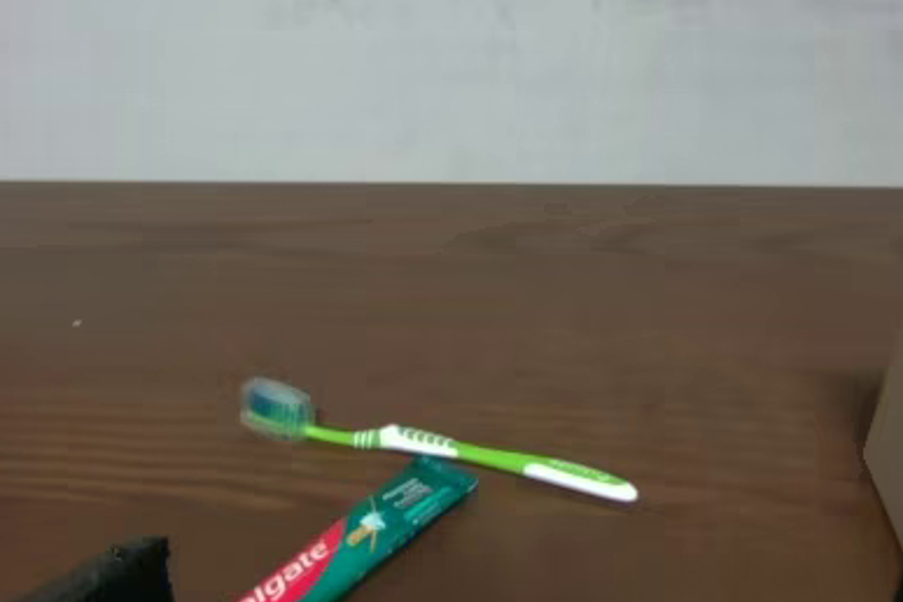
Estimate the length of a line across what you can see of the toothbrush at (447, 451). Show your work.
Actual size ~ 18.8 cm
Endpoints: (244, 401), (636, 499)
Apparent size = sqrt((636 - 244)**2 + (499 - 401)**2) = 404 px
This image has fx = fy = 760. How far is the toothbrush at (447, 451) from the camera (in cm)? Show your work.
Depth = focal length * actual size / apparent size = 760 * 18.8 / 404 = 35.4 cm
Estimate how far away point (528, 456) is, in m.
0.344
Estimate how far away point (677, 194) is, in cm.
60.0
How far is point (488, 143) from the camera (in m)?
0.605
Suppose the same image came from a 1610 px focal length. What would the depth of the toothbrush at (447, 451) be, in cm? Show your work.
Depth = focal length * actual size / apparent size = 1610 * 18.8 / 404 = 74.9 cm
